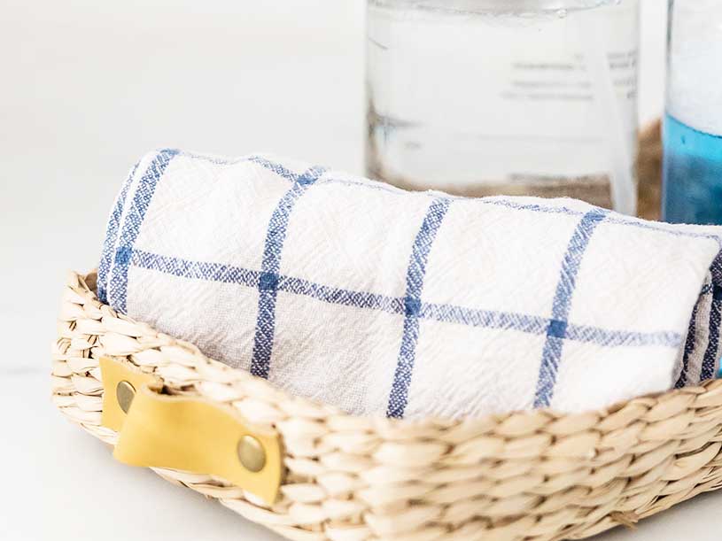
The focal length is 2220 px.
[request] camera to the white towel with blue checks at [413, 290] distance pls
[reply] Estimated at 661 millimetres.
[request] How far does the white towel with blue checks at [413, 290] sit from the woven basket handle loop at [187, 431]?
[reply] Looks like 78 millimetres.
